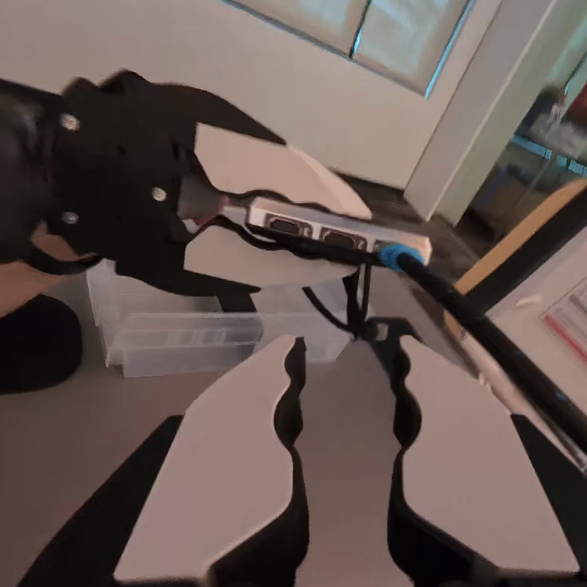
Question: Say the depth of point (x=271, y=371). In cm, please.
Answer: 10.9 centimeters

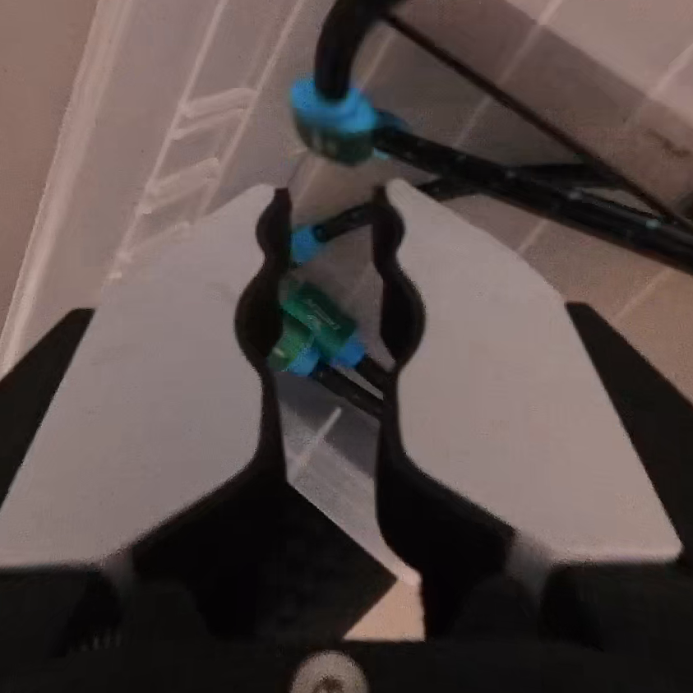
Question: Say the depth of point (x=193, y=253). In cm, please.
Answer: 10.5 centimeters

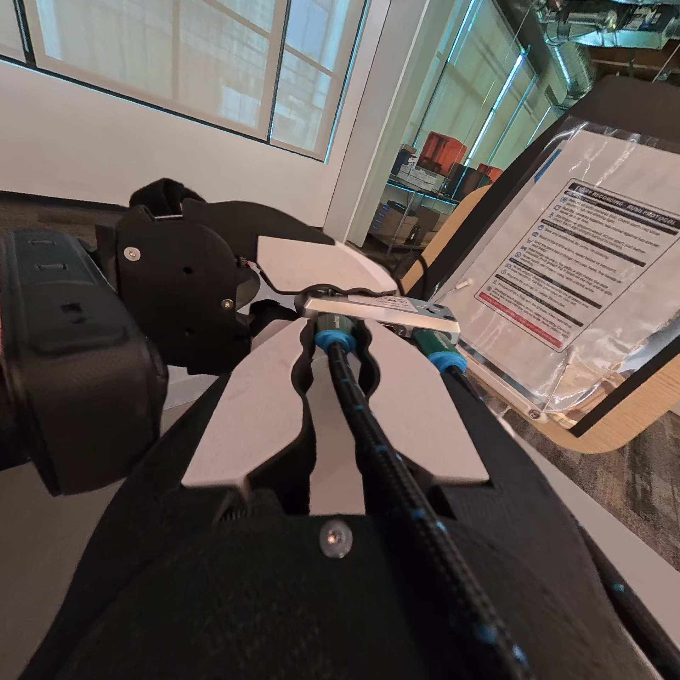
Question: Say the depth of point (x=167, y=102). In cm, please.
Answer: 211.4 centimeters

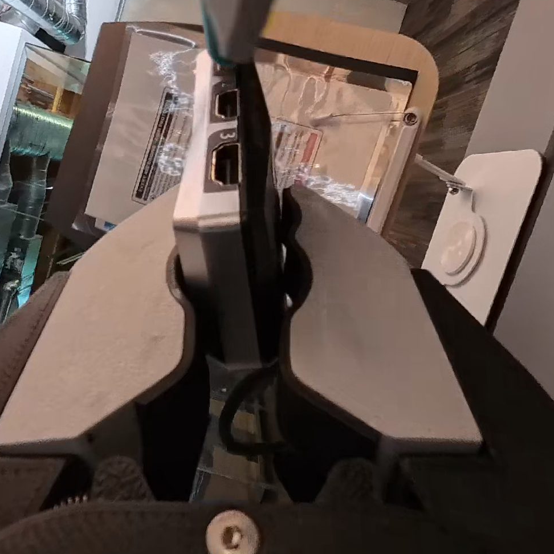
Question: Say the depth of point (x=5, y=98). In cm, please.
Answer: 247.0 centimeters

